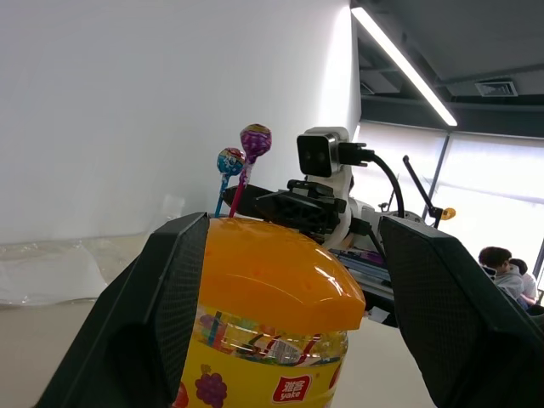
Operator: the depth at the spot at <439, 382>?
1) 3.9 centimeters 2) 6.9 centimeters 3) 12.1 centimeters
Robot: 2)
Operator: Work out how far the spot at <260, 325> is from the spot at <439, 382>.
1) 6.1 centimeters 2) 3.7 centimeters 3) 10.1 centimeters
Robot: 3)
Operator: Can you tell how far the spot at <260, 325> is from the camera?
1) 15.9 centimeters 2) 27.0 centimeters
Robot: 1)
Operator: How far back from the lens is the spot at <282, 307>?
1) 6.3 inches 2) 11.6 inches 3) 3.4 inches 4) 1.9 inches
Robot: 1)
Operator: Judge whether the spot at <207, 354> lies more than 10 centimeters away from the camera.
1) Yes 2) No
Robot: 1)
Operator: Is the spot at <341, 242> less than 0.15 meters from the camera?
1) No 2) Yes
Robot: 1)
